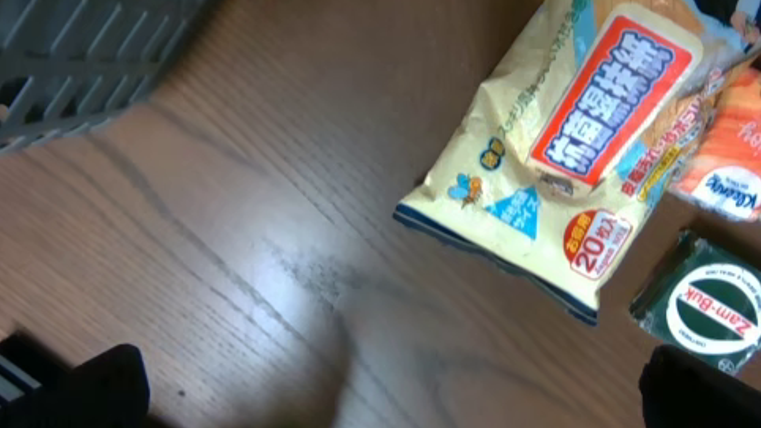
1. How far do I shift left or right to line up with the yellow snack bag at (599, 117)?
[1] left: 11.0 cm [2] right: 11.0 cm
2
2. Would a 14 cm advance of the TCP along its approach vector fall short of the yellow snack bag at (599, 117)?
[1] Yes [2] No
1
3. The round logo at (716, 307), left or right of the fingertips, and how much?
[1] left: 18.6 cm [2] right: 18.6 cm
2
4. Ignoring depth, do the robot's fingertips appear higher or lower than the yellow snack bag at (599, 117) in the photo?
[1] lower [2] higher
1
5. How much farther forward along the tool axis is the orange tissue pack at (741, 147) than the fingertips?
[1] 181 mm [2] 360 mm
1
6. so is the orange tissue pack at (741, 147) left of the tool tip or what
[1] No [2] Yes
1
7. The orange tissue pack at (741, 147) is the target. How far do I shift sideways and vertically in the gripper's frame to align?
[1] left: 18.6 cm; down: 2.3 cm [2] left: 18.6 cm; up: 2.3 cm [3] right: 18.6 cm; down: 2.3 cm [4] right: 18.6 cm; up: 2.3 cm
3
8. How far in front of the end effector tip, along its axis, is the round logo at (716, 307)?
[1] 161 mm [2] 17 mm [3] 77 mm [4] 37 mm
1
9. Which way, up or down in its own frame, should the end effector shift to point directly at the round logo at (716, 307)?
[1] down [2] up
1
